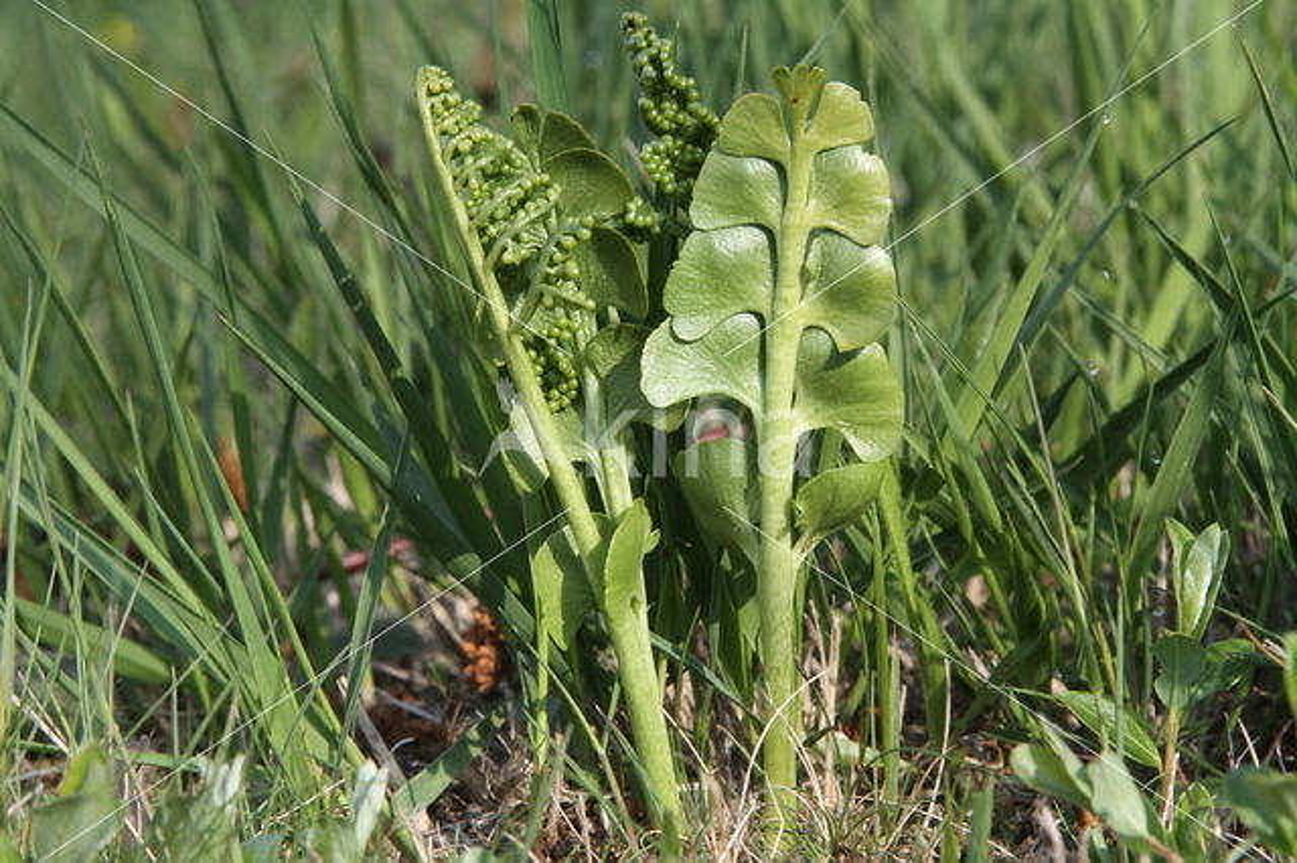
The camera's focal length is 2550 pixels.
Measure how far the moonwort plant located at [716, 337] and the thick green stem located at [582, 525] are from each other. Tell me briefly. approx 2.3 cm
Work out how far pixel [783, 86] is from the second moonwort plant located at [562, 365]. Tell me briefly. I get 3.5 cm.
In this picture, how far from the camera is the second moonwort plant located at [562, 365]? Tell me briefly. Roughly 25.3 cm.
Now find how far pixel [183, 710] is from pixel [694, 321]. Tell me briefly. Looks like 9.9 cm.
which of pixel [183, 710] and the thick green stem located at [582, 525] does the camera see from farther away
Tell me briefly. Pixel [183, 710] sits farther back.
